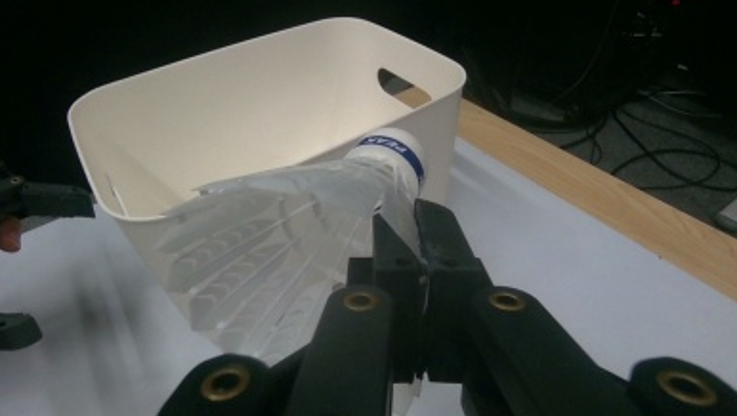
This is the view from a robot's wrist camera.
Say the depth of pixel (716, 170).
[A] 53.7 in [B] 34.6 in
A
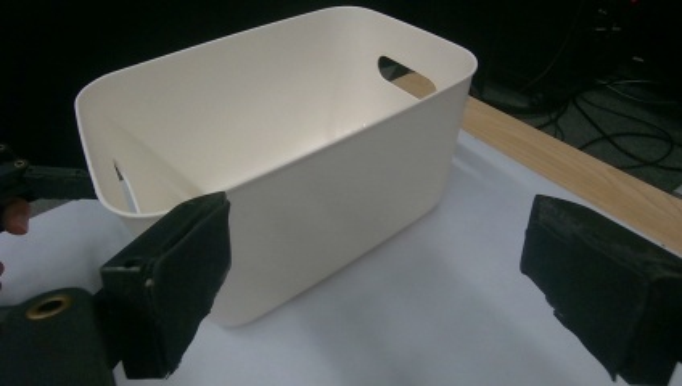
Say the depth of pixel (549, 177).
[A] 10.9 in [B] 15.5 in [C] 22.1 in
B
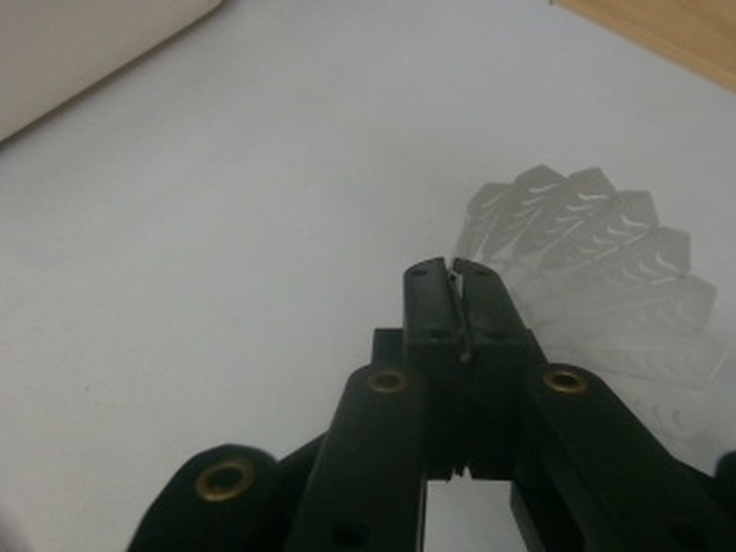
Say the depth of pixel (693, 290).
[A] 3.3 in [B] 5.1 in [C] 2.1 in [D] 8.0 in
B
